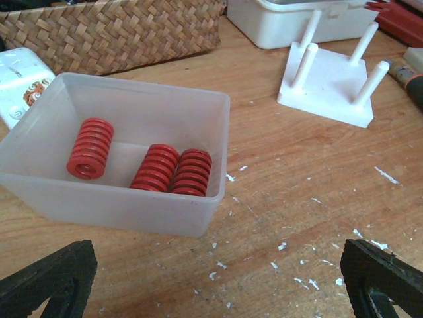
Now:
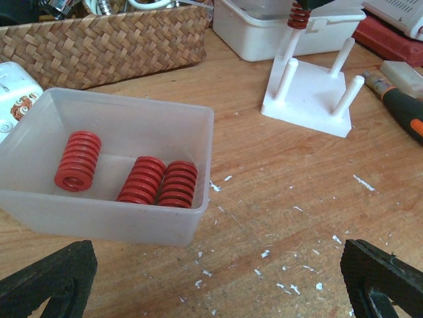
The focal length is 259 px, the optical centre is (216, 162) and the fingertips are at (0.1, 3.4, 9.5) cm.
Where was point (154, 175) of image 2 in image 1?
[167, 164]
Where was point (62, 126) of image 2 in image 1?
[74, 112]
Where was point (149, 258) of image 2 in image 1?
[162, 248]
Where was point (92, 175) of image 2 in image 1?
[104, 163]
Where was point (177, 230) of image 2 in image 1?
[191, 219]
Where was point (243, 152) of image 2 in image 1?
[259, 142]
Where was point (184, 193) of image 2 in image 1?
[198, 182]
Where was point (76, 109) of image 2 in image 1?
[89, 95]
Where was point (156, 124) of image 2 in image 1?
[169, 111]
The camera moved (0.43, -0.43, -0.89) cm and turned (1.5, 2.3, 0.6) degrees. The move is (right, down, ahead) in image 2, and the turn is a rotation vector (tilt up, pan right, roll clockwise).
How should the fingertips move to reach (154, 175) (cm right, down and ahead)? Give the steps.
Same point in image 1: (167, 164)
Lens distortion: small
Without the rotation = (167, 164) rotated by (-1.5, -2.3, -0.6) degrees = (156, 171)
Shift in y = 171 - 175 = -4 px, too small to triangulate
Estimated depth ≈ 22.4 cm
Right of the camera = (x - centre x) * depth / focal length = (154 - 216) * 22.4 / 259 = -5.4 cm
Down from the camera = (y - centre y) * depth / focal length = (175 - 162) * 22.4 / 259 = 1.1 cm
Offset = (right, down, depth) - fingertips = (-5.4, 1.1, 22.4) - (0.1, 3.4, 9.5) = (-5.5, -2.3, 12.9) cm
Is that point where the fingertips would close? no
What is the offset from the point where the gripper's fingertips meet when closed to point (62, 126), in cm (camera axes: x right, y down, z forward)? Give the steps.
Same point in image 1: (74, 112)
Lens distortion: small
Without the rotation = (74, 112) rotated by (-1.5, -2.3, -0.6) degrees = (60, 119)
Shift in y = 119 - 126 = -7 px, too small to triangulate
Estimated depth ≈ 23.8 cm
Right of the camera = (x - centre x) * depth / focal length = (62 - 216) * 23.8 / 259 = -14.2 cm
Down from the camera = (y - centre y) * depth / focal length = (126 - 162) * 23.8 / 259 = -3.3 cm
Offset = (right, down, depth) - fingertips = (-14.2, -3.3, 23.8) - (0.1, 3.4, 9.5) = (-14.3, -6.7, 14.3) cm
Is that point where the fingertips would close? no
